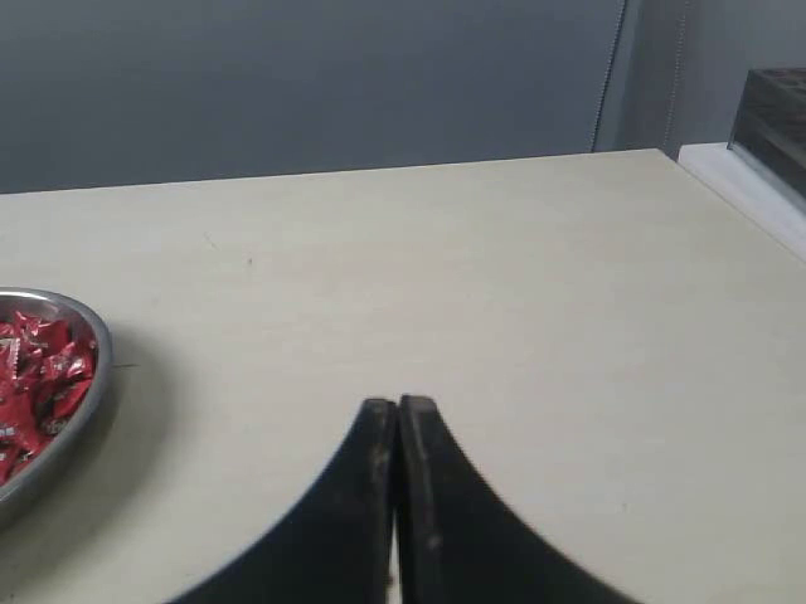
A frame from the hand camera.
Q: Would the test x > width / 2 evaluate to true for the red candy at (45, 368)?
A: No.
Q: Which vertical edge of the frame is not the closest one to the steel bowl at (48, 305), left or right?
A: Right.
